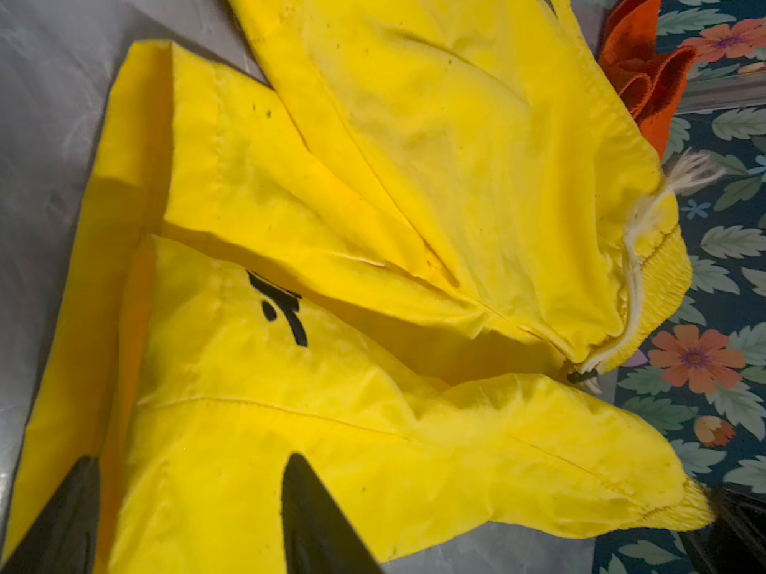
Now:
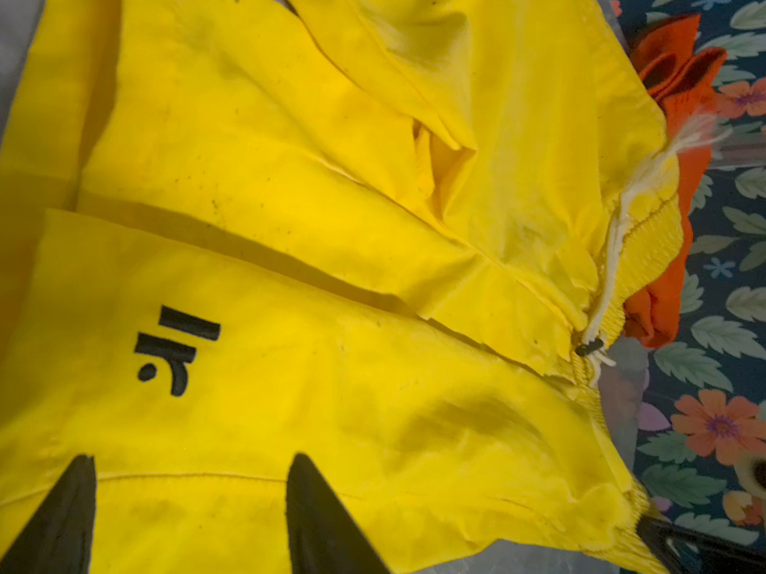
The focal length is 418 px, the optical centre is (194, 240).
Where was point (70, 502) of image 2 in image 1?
on the gripper
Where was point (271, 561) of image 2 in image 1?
hidden
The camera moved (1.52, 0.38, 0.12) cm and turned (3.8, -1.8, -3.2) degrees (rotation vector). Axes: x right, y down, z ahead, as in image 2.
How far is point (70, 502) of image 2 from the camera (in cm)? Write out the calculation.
In image 1: it moves with the camera, so can't triangulate
Estimated depth ≈ 7.7 cm
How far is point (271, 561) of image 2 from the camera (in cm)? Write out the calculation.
In image 1: hidden, so can't triangulate
Estimated depth ≈ 17.8 cm
